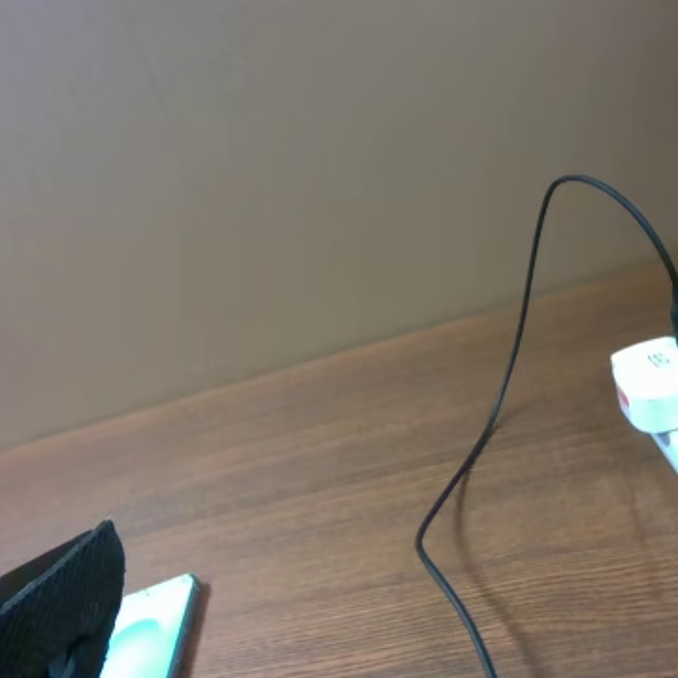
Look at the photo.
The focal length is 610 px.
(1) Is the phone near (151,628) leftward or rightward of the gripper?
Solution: Left!
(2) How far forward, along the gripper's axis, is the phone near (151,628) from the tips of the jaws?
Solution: Roughly 184 mm ahead of the tips.
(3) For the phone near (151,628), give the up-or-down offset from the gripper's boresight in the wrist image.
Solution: Looks like 236 mm down.
